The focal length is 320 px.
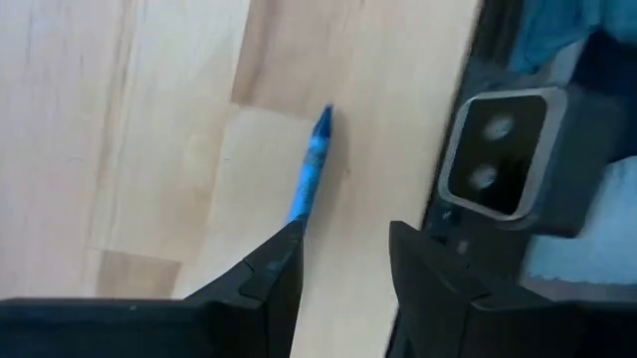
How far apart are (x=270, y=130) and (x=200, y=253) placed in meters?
0.060

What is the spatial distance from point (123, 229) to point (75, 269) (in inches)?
1.01

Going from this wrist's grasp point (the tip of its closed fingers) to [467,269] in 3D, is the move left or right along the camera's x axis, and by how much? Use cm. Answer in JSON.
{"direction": "right", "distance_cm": 2.2}

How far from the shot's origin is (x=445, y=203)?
142 mm

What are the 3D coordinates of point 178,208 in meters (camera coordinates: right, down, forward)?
(-0.058, 0.011, 0.132)

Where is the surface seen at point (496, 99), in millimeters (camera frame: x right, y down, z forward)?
(65, -30, 119)

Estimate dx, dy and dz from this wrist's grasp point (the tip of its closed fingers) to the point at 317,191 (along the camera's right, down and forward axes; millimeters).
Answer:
(-12, -15, 30)

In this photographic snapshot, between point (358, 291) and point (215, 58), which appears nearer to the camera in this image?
point (215, 58)

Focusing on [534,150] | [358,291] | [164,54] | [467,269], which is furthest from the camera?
[358,291]

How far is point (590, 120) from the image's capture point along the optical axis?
9.6 cm

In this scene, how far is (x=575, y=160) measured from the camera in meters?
0.097

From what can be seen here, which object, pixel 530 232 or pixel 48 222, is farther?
pixel 48 222

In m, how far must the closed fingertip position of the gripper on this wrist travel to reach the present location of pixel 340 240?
0.037

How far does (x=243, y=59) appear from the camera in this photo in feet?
0.421

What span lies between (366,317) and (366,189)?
0.205ft

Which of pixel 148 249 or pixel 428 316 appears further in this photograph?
pixel 148 249

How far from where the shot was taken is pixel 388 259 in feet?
0.496

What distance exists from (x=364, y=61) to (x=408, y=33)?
2.3 centimetres

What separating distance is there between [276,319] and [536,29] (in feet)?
0.548

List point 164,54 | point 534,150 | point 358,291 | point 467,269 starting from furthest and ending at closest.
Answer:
1. point 358,291
2. point 164,54
3. point 534,150
4. point 467,269

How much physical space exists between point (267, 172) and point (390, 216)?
0.195 ft

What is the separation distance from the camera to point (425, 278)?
0.077 metres

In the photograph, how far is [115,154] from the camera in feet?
0.412

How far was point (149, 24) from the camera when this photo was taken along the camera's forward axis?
0.397 ft

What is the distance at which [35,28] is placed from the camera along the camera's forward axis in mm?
115

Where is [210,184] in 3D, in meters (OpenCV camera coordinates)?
(-0.045, 0.001, 0.133)

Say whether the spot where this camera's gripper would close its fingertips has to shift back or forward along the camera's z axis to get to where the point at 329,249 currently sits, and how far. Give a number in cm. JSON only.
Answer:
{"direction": "forward", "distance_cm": 3.6}
